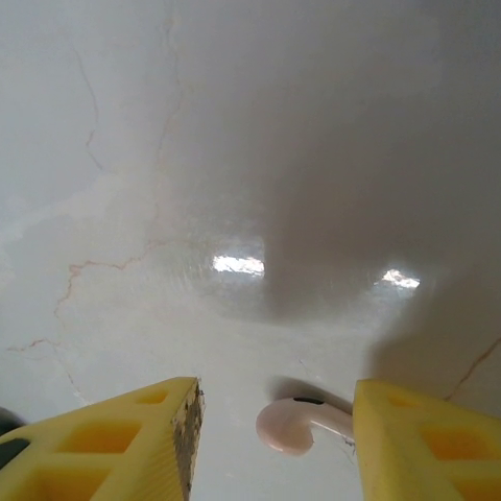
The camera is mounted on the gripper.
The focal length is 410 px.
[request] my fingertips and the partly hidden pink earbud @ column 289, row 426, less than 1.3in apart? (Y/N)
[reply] Y
